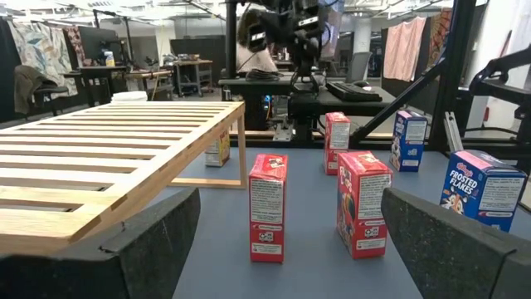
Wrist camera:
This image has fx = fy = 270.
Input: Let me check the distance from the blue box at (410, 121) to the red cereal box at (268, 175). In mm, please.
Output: 403 mm.
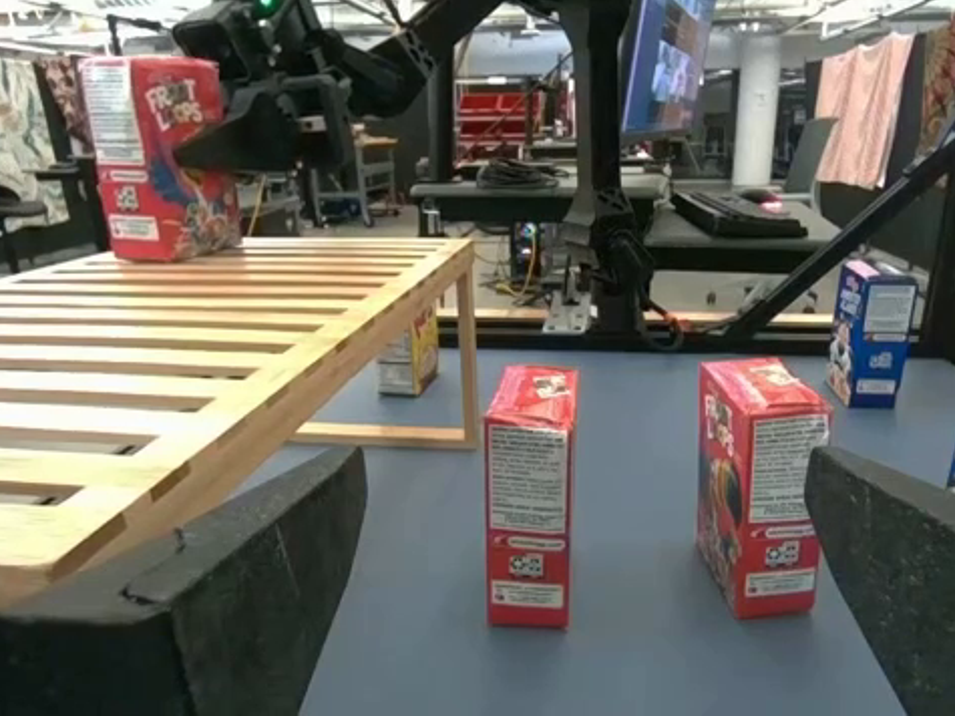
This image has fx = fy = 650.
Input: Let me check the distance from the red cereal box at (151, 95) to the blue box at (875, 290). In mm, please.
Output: 561 mm.
